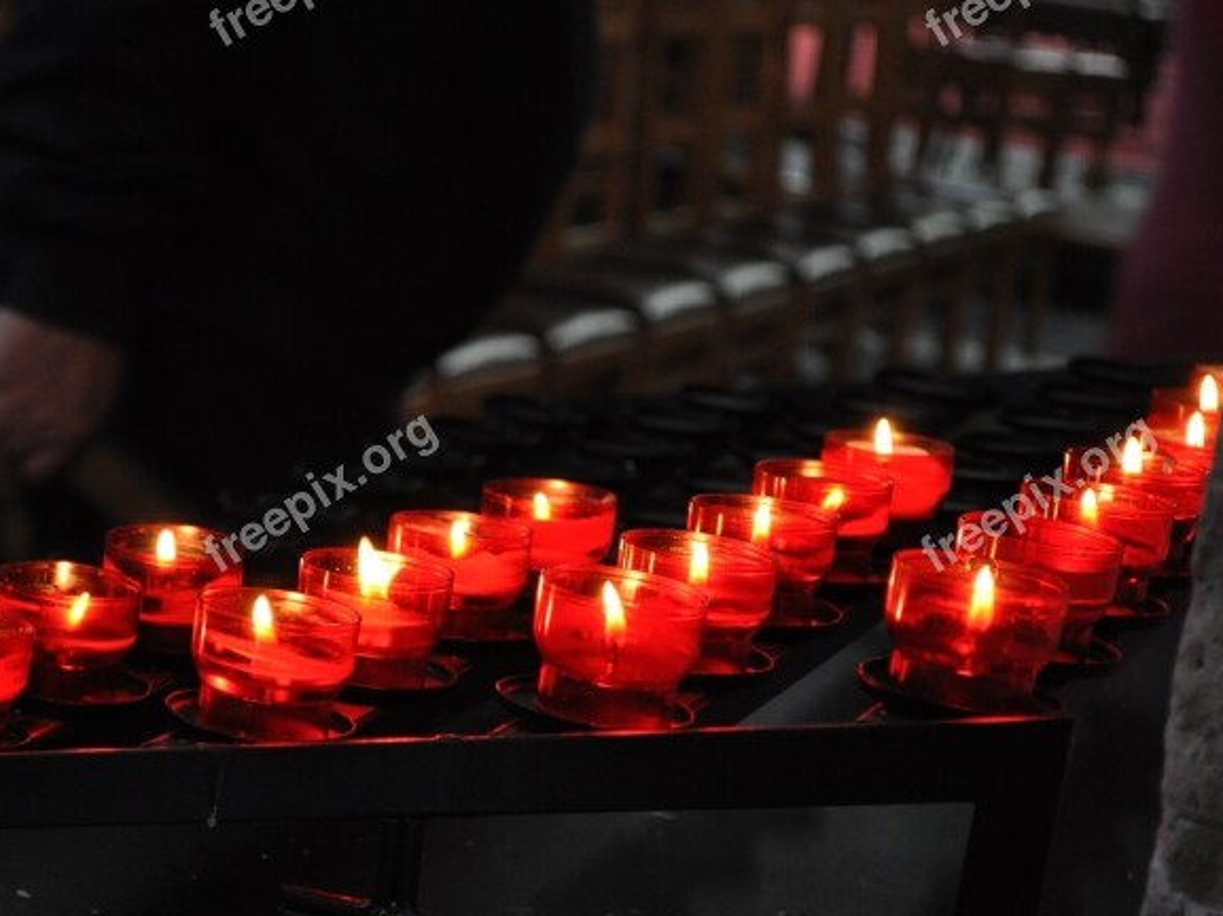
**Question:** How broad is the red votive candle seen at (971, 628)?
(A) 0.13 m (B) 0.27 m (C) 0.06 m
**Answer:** (C) 0.06 m

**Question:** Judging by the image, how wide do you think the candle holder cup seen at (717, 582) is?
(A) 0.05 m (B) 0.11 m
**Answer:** (A) 0.05 m

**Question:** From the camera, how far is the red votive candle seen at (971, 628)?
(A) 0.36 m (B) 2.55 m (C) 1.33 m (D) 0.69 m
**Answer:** (C) 1.33 m

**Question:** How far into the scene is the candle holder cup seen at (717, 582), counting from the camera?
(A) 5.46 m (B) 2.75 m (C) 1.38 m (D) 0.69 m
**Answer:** (C) 1.38 m

